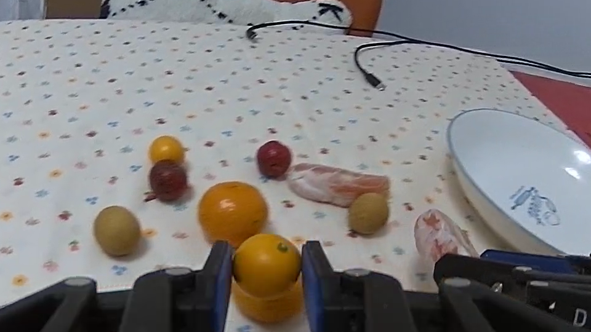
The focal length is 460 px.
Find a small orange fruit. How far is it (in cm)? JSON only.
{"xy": [266, 260], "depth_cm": 13.5}
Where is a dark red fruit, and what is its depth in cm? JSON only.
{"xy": [273, 155], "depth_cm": 31.2}
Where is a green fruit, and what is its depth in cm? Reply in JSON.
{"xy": [115, 225], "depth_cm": 22.9}
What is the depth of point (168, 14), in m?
0.794
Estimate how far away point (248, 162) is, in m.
0.331
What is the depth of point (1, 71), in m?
0.372
